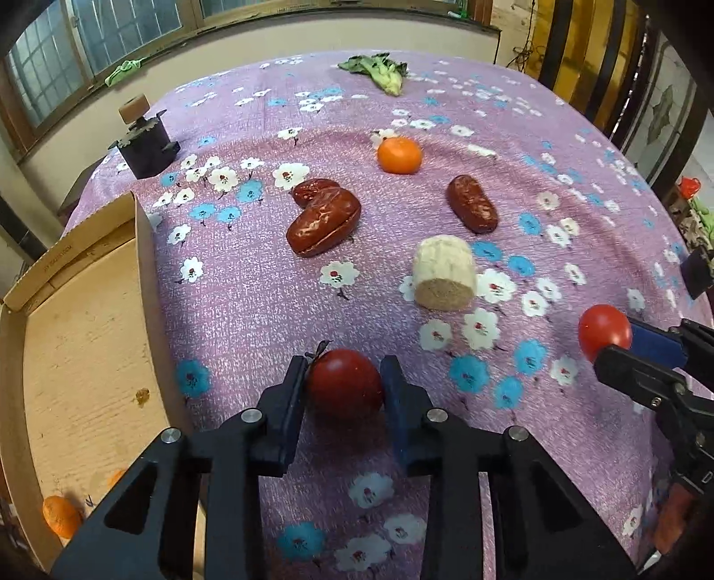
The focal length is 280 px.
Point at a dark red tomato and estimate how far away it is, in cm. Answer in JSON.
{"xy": [344, 383], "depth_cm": 9.9}
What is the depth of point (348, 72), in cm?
34.1
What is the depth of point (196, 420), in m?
0.117
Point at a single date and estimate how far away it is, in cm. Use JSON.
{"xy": [472, 203], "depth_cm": 15.5}
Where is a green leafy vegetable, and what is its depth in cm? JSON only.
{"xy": [379, 72], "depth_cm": 29.2}
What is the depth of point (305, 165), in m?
0.190
